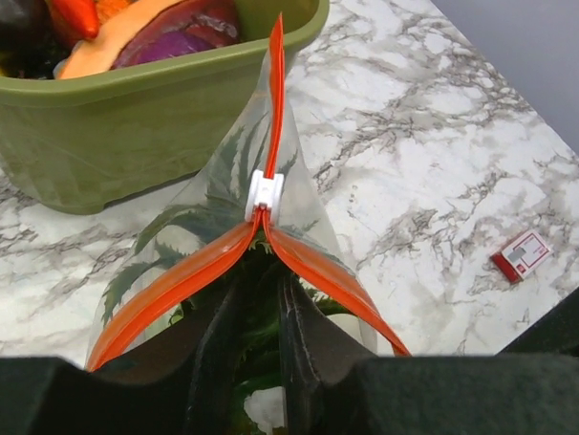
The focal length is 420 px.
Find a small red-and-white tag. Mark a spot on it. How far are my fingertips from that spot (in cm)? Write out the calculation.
Where the fingertips would meet: pixel (258, 286), depth ≈ 14.9 cm
Small red-and-white tag: pixel (524, 253), depth ≈ 45.8 cm
Forward = object depth − fingertip depth = 45.8 − 14.9 = 30.9 cm
Right of the fingertips ≈ 28.0 cm
Down from the fingertips ≈ 0.3 cm
Total distance = √(forward² + right² + down²) = √(30.9² + 28.0² + 0.3²) = 41.7 cm
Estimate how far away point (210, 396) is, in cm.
8.3
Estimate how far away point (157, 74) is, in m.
0.23
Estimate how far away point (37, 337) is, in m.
0.30
